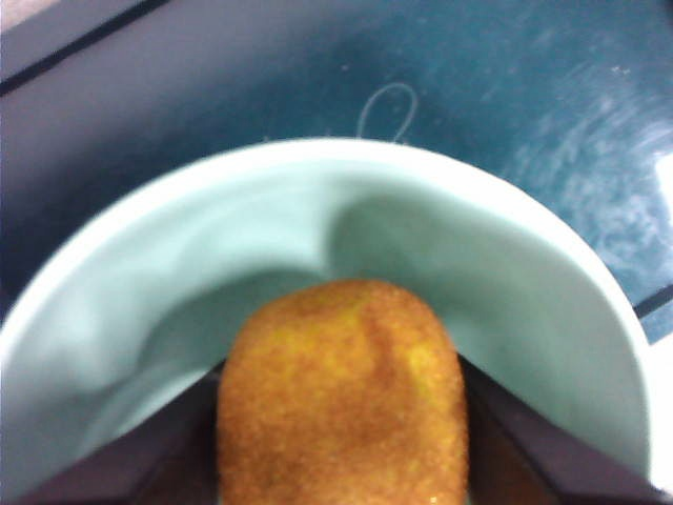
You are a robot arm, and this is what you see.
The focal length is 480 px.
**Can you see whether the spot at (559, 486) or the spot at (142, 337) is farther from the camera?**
spot at (142, 337)

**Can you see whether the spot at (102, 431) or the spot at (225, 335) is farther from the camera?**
spot at (225, 335)

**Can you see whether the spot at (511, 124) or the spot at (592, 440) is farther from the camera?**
spot at (511, 124)

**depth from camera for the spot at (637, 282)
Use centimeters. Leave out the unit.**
15.0

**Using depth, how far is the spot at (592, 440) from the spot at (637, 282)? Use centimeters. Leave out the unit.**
7.0

